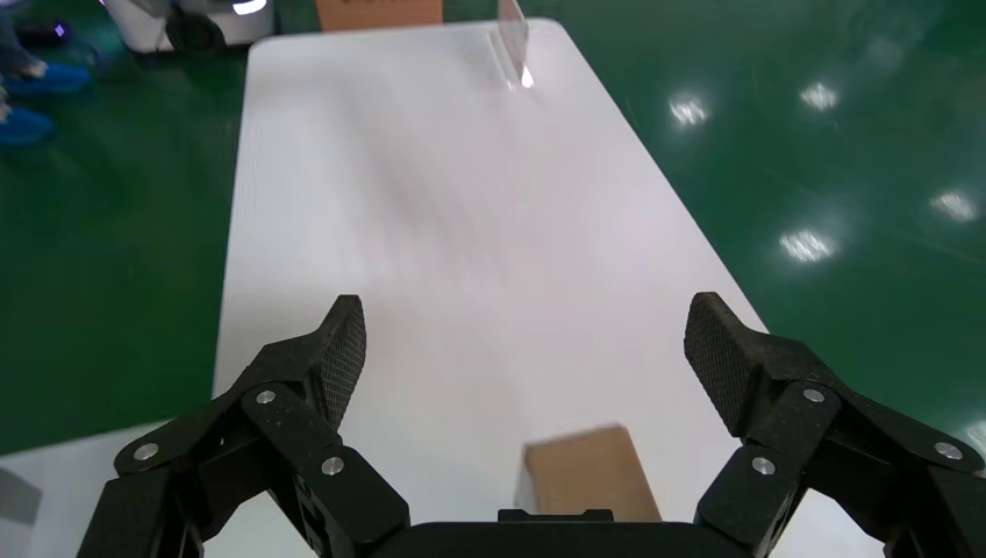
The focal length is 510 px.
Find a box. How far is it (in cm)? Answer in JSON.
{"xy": [580, 470], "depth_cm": 22.2}
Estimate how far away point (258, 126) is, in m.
0.739
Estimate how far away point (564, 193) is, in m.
0.640
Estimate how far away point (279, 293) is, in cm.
55.9
